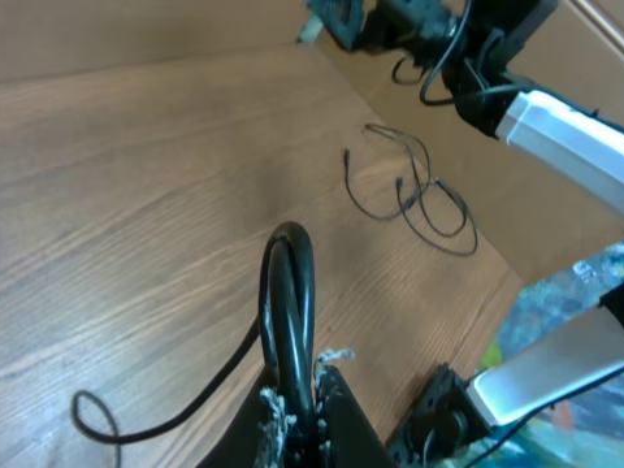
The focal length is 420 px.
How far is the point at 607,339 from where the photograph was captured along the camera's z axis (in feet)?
1.24

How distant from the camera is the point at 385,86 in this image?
1.03 metres

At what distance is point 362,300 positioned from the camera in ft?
2.37

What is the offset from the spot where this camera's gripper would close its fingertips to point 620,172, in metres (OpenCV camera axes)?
(0.269, -0.087, 0.269)

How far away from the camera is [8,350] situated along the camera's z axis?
441mm

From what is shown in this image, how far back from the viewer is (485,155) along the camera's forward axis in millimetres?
950

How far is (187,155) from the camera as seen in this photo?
69.9 cm

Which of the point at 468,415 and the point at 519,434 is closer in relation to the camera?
the point at 468,415

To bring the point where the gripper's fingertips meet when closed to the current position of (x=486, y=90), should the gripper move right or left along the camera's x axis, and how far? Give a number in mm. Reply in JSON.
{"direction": "right", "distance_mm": 176}

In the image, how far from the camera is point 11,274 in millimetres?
479

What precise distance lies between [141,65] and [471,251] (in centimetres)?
77.8

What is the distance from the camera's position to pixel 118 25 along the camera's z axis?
664 millimetres

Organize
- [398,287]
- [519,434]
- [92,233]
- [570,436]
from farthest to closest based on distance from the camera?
1. [519,434]
2. [570,436]
3. [398,287]
4. [92,233]

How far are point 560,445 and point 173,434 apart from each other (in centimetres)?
112.3

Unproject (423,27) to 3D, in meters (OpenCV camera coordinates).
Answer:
(0.108, -0.199, 0.407)

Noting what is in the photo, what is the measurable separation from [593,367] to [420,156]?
0.73m

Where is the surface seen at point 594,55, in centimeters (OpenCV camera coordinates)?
(51.0, -32.2, 75.7)

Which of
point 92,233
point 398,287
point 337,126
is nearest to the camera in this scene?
point 92,233

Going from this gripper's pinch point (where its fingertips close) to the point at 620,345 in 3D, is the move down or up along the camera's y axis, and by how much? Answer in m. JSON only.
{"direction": "down", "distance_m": 0.064}

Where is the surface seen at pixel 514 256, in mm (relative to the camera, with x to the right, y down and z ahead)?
(480, 54, 1001)

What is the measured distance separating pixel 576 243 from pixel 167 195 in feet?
2.74

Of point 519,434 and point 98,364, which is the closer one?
point 98,364

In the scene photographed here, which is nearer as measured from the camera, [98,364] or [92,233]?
[98,364]

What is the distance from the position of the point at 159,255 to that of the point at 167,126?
0.25 meters

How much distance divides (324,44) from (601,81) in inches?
24.73

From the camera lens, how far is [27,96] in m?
0.61

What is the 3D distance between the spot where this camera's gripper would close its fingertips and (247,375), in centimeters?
49.2
